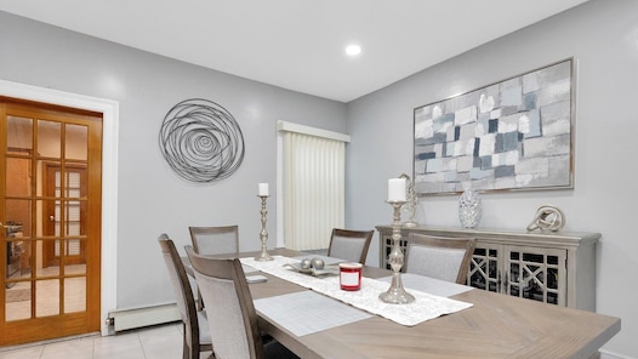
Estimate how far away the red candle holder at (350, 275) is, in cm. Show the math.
Edge pixels: (350, 262), (350, 291)
Real size: about 13.8 cm
Apparent size = 291 - 262 = 29 px
Focal length: about 330 px
Distance from the camera = focal length * real size / apparent size = 330 * 13.8 / 29 = 157.0 cm
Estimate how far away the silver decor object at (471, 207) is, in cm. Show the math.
Edge pixels: (468, 186), (468, 228)
Real size: about 36.8 cm
Apparent size = 228 - 186 = 42 px
Distance from the camera = focal length * real size / apparent size = 330 * 36.8 / 42 = 289.1 cm
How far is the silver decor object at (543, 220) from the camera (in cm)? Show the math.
Edge pixels: (528, 225), (565, 225)
Real size: about 27.6 cm
Apparent size = 565 - 528 = 37 px
Distance from the camera = focal length * real size / apparent size = 330 * 27.6 / 37 = 246.2 cm
